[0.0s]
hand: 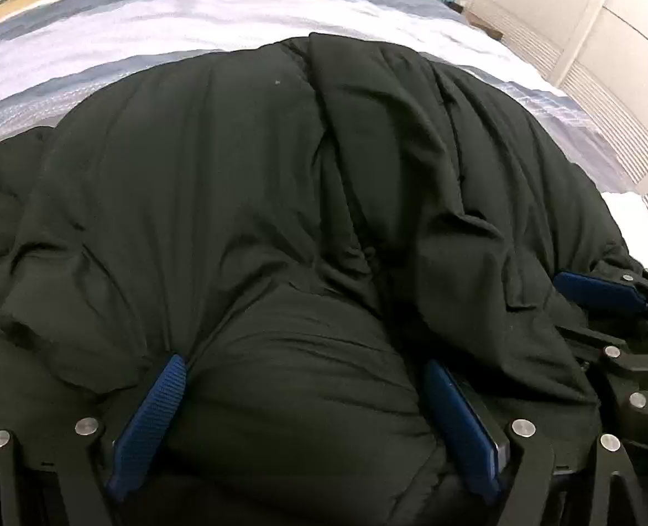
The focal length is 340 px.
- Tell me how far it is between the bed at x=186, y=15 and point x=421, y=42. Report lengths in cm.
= 38.0
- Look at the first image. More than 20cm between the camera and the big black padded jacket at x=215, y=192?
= No
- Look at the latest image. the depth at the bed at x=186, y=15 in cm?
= 39.4
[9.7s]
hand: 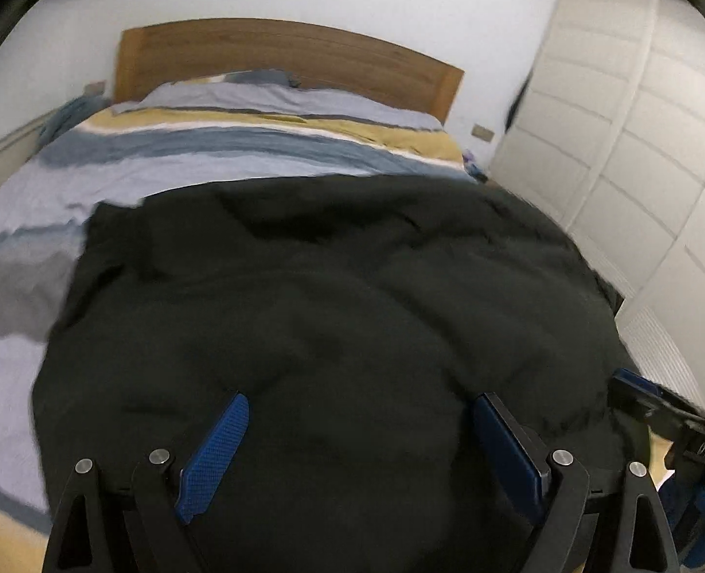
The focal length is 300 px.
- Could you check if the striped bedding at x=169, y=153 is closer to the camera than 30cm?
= No
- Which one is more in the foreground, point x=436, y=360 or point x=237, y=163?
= point x=436, y=360
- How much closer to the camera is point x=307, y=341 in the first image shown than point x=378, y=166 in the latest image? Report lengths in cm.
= 73.7
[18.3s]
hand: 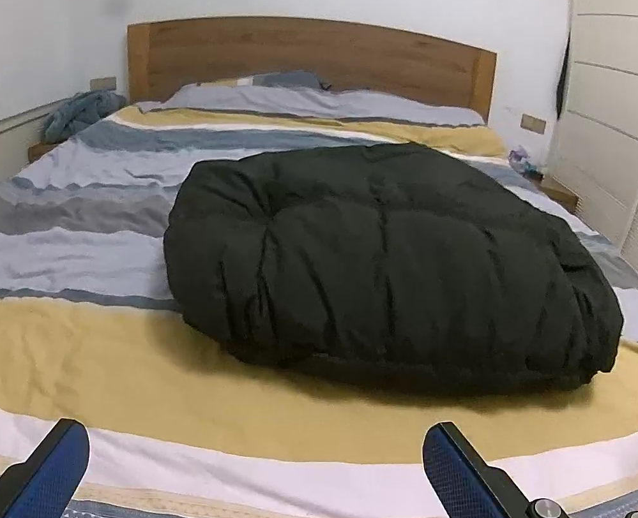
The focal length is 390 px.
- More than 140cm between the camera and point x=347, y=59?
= Yes
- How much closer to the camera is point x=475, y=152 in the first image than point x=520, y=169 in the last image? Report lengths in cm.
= 168.2
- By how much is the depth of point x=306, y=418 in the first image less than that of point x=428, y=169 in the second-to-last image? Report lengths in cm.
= 91.9
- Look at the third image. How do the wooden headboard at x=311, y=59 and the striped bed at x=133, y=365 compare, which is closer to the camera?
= striped bed
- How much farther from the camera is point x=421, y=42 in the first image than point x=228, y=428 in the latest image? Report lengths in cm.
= 18.2
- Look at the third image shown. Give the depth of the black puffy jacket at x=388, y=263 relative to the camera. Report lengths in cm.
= 32.5
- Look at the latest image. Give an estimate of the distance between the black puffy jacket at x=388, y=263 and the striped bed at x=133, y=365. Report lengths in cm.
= 25.2
